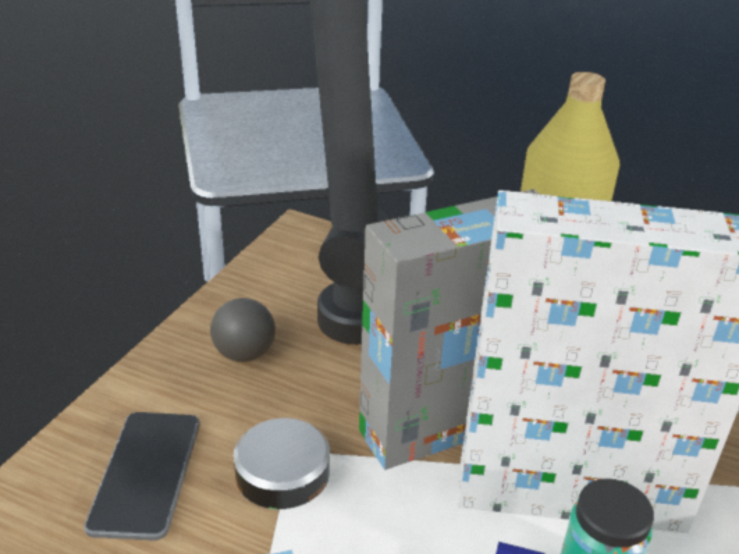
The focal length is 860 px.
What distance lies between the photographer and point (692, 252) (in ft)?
1.897

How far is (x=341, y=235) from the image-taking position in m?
0.865

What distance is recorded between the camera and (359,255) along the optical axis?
873 millimetres

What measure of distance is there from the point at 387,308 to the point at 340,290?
23.1 cm

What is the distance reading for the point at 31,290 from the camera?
2.020m

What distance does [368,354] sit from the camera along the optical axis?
76.2 cm

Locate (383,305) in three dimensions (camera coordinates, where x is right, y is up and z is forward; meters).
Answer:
(0.011, -0.023, 0.702)

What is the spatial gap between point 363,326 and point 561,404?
0.186 meters

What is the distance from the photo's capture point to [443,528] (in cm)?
74.2

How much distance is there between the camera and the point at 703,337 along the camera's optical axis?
2.026 ft

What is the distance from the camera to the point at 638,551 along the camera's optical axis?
24.94 inches

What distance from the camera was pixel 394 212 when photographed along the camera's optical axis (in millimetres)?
2354

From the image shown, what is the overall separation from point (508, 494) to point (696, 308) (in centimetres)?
24.4

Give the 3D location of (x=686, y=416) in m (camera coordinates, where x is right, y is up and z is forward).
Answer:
(0.250, -0.110, 0.664)

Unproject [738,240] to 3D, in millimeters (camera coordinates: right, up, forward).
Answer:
(257, 26, 588)
